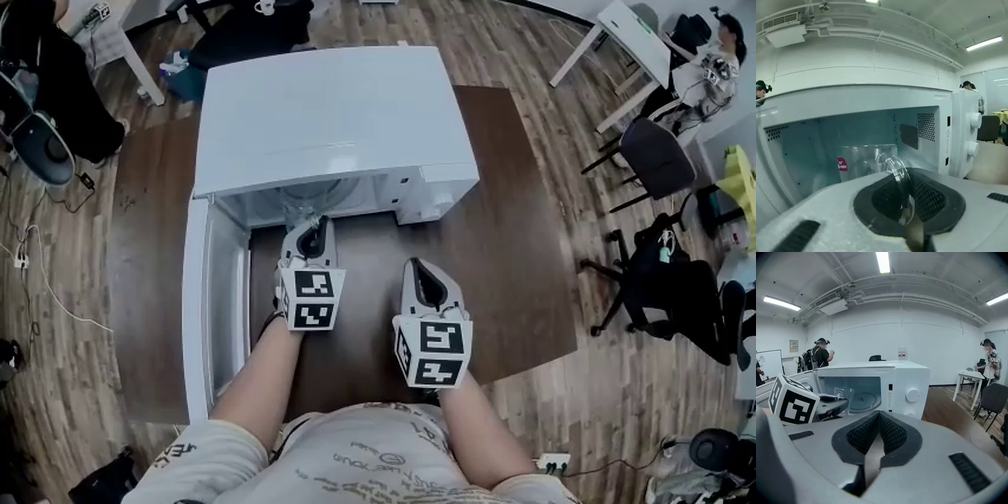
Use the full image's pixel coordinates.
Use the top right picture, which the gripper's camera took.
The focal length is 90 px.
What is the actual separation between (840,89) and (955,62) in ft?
13.858

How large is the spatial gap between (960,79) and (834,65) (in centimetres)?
468.5

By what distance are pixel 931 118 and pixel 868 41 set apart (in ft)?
9.478

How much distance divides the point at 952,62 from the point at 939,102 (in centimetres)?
400.7

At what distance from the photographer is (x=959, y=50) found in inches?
88.85

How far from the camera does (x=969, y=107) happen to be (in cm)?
14.3

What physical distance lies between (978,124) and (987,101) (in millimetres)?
4138

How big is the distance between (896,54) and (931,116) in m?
2.889

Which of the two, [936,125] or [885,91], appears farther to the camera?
[936,125]

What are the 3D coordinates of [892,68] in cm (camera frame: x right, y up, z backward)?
(21.4, 154.9, -225.1)

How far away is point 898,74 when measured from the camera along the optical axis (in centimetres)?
232.1

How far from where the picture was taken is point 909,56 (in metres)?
2.342

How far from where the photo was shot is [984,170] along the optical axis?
0.548ft

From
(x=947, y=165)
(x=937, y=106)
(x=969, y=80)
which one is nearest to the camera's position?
(x=937, y=106)

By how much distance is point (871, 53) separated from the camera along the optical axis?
2.051 meters

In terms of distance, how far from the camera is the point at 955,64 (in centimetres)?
246.3

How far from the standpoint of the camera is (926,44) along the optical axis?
218.4cm

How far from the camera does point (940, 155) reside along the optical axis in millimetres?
173

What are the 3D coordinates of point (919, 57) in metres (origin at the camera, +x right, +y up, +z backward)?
(1.136, 2.292, -2.445)

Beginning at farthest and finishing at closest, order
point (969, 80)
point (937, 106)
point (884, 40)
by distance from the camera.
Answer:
point (969, 80) → point (884, 40) → point (937, 106)

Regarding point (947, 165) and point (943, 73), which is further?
point (943, 73)

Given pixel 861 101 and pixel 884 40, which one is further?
pixel 884 40

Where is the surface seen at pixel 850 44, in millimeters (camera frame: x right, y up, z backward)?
(-916, 1999, -1872)
